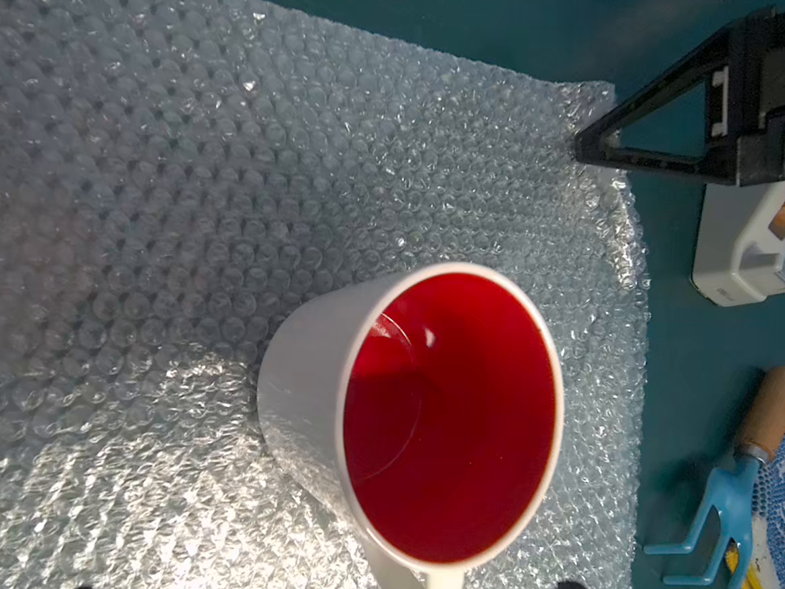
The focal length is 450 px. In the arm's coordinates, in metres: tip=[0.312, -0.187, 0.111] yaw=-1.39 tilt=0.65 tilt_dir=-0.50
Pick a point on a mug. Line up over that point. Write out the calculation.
Mug: at (409, 375)
Spot straight below the gripper: (228, 454)
Error right in the picture ≈ 0.084 m
Error up in the picture ≈ 0.025 m
Picture right, in the arm's axes = (cos(yaw), sin(yaw)) = (cos(-1.39), sin(-1.39)) = (0.180, -0.984)
Picture up, in the arm's axes = (-sin(yaw), cos(yaw)) = (0.984, 0.180)
Move = error right × picture right + error up × picture up = 0.084 × (0.180, -0.984) + 0.025 × (0.984, 0.180) = (0.040, -0.078) m
Target = tip + move = (0.312, -0.187) + (0.040, -0.078) = (0.352, -0.265) m
Distance to move = √(0.040² + (-0.078)²) = 0.088 m
Lined up to begin with (within 0.02 m)? 0.088 ≥ 0.02, so no
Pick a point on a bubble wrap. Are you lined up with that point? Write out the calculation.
Bubble wrap: at (44, 161)
Spot straight below the gripper: (228, 454)
Error right in the picture ≈ -0.063 m
Error up in the picture ≈ 0.102 m
Picture right, in the arm's axes = (cos(yaw), sin(yaw)) = (cos(-1.39), sin(-1.39)) = (0.180, -0.984)
Picture up, in the arm's axes = (-sin(yaw), cos(yaw)) = (0.984, 0.180)
Move = error right × picture right + error up × picture up = -0.063 × (0.180, -0.984) + 0.102 × (0.984, 0.180) = (0.089, 0.080) m
Target = tip + move = (0.312, -0.187) + (0.089, 0.080) = (0.401, -0.107) m
Distance to move = √(0.089² + 0.080²) = 0.120 m
Lined up (within 0.02 m)? 0.120 ≥ 0.02, so no
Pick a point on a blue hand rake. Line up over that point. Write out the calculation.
Blue hand rake: at (728, 491)
Spot straight below the gripper: (228, 454)
Error right in the picture ≈ 0.337 m
Error up in the picture ≈ -0.060 m
Picture right, in the arm's axes = (cos(yaw), sin(yaw)) = (cos(-1.39), sin(-1.39)) = (0.180, -0.984)
Picture up, in the arm's axes = (-sin(yaw), cos(yaw)) = (0.984, 0.180)
Move = error right × picture right + error up × picture up = 0.337 × (0.180, -0.984) + (-0.060) × (0.984, 0.180) = (0.002, -0.342) m
Target = tip + move = (0.312, -0.187) + (0.002, -0.342) = (0.314, -0.529) m
Distance to move = √(0.002² + (-0.342)²) = 0.342 m
Lined up to begin with (within 0.02 m)? 0.342 ≥ 0.02, so no
